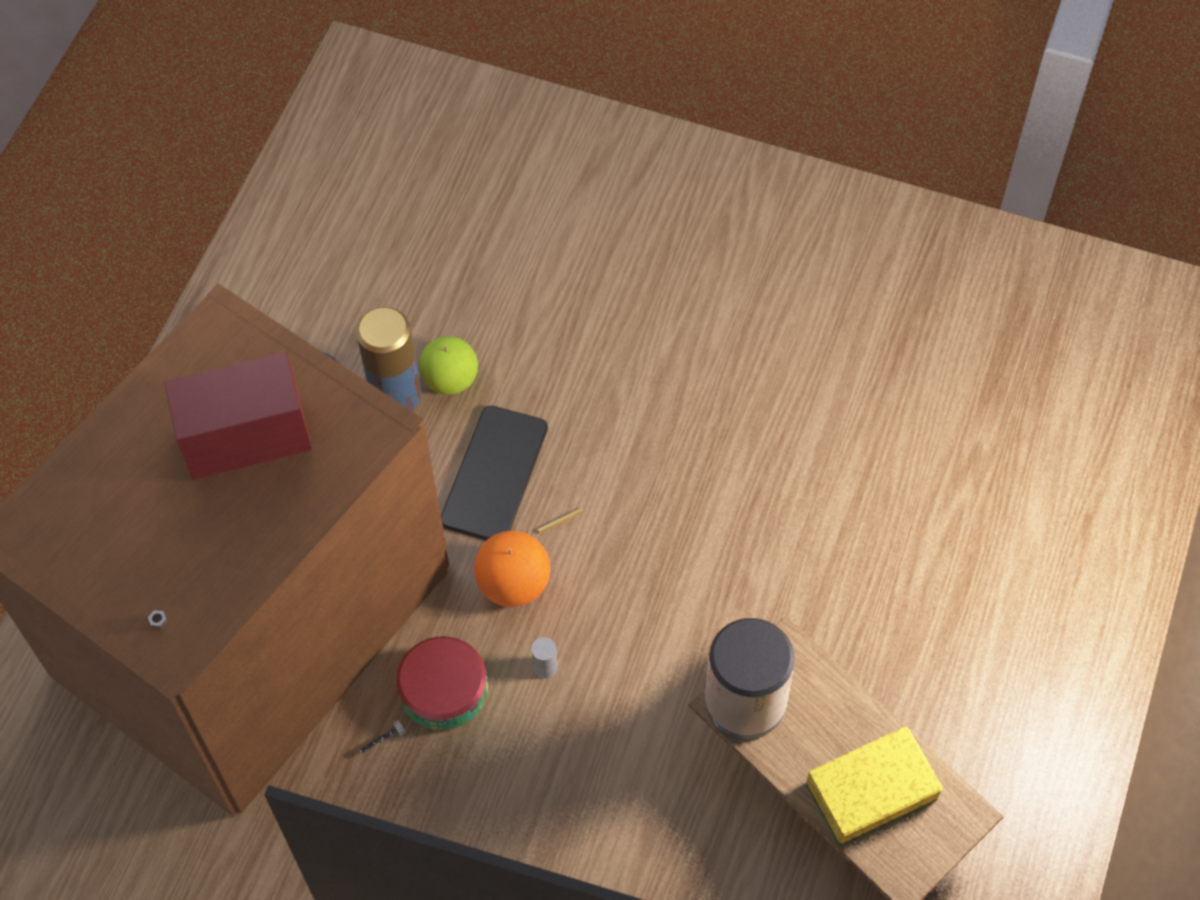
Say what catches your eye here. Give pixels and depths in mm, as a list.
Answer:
- can (442, 683): 1890 mm

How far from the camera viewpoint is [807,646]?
1.857 m

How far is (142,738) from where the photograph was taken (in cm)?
185.7

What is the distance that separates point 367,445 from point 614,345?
1.495ft

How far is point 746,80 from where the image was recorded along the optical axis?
3.401 meters

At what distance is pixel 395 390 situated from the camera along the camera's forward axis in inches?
79.48

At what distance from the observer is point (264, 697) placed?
176.0cm

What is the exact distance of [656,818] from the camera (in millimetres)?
1861

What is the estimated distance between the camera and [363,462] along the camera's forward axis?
1711mm

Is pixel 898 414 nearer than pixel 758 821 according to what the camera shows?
No

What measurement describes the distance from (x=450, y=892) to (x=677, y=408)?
69.7 cm

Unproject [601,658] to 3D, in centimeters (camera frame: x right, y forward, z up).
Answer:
(0.1, 193.8, -20.1)

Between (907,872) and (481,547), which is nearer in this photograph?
(907,872)

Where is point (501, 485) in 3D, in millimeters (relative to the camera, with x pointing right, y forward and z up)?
(-99, 2020, -36)

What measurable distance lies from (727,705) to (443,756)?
0.984 feet

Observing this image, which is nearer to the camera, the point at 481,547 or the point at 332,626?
the point at 332,626

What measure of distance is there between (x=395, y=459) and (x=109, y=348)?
156.9 centimetres

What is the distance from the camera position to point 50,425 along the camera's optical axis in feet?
10.147
